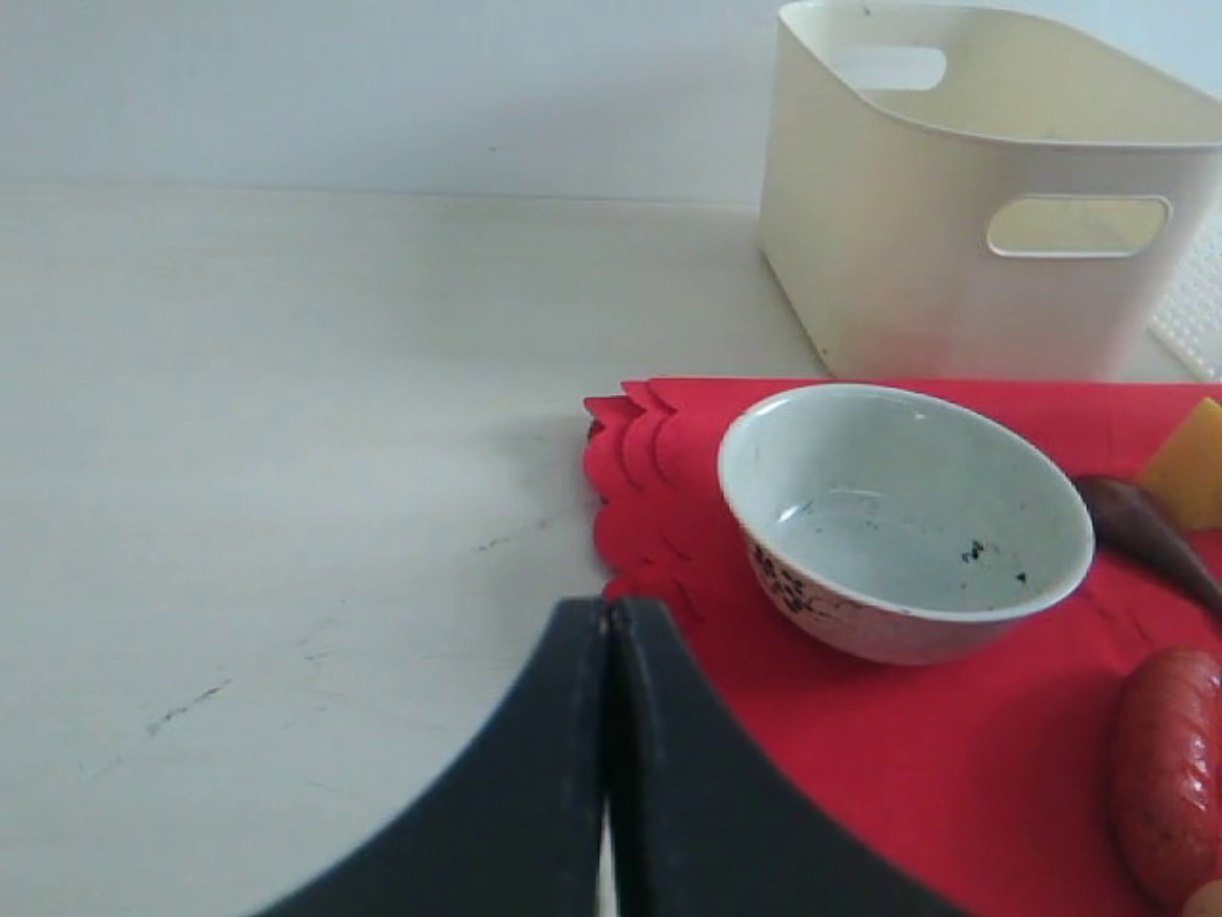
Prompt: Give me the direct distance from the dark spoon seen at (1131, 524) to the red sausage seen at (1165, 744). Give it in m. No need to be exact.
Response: 0.12 m

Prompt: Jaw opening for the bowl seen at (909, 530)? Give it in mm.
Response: 112 mm

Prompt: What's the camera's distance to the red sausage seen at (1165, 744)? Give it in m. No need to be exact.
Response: 0.28 m

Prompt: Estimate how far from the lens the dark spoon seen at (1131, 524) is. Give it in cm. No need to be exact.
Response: 37 cm

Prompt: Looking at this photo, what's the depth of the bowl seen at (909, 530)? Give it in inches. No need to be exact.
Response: 15 in

